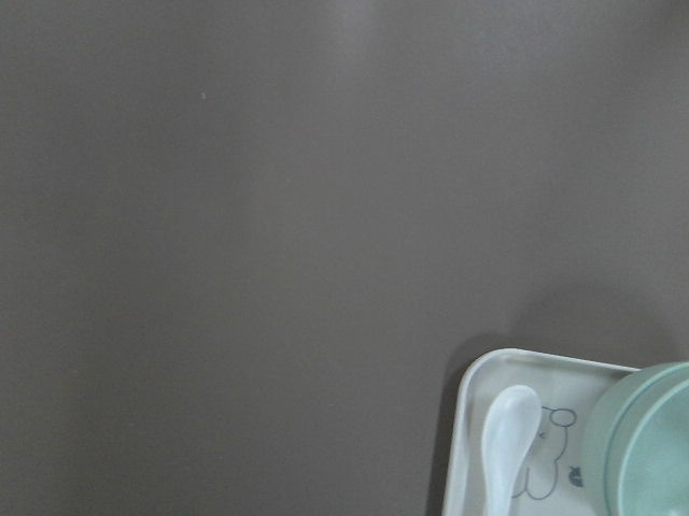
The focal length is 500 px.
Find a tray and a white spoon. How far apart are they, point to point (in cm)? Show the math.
Tray: pixel (567, 384), depth ~ 34.2 cm
White spoon: pixel (512, 418), depth ~ 31.9 cm
Difference across the image ~ 4.8 cm
Depth difference = 34.2 - 31.9 = 2.3 cm
Distance = sqrt(difference across the image**2 + depth difference**2) = sqrt(4.8**2 + 2.3**2) = 5.3 cm
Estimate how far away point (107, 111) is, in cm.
30.5
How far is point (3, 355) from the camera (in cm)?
29.1
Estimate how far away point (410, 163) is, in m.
0.33
